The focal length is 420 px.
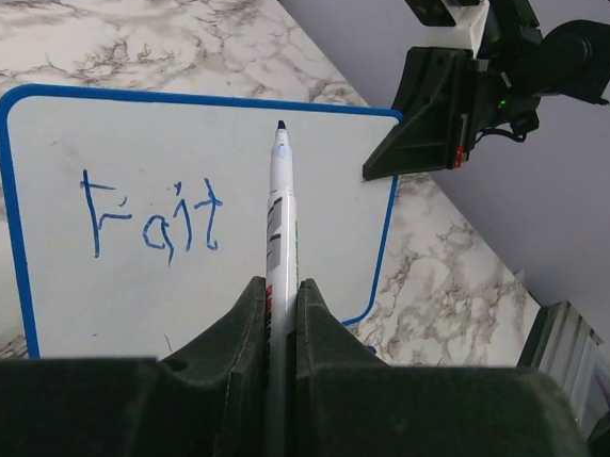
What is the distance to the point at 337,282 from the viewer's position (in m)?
0.390

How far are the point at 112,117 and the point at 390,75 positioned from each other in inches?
21.56

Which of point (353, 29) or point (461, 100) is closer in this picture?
point (461, 100)

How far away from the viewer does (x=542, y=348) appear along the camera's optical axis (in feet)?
2.033

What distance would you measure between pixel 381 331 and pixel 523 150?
372 millimetres

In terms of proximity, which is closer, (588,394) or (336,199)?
(336,199)

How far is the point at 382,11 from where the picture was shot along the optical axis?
2.157 feet

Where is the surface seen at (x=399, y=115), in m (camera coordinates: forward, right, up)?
(0.365, 0.082, 0.098)

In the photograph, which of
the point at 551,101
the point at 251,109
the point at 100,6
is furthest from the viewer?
the point at 551,101

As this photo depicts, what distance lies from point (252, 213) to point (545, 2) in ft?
1.637

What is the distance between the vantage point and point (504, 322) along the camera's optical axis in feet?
1.970

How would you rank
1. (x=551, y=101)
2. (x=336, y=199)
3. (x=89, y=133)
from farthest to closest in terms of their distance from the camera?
(x=551, y=101)
(x=336, y=199)
(x=89, y=133)

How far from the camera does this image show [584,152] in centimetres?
58.4

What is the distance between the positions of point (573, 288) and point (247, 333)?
0.744m

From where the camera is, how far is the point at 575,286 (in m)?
0.675

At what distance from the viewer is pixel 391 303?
0.507 meters

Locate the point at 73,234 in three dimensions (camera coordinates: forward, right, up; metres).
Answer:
(0.245, -0.137, -0.004)

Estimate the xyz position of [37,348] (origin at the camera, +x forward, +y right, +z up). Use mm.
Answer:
(256, -167, -75)

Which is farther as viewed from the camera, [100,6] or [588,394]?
[588,394]

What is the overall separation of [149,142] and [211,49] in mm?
363

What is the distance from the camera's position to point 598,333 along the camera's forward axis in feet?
2.254

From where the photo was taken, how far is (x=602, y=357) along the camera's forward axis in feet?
2.229

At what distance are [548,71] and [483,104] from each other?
57 millimetres
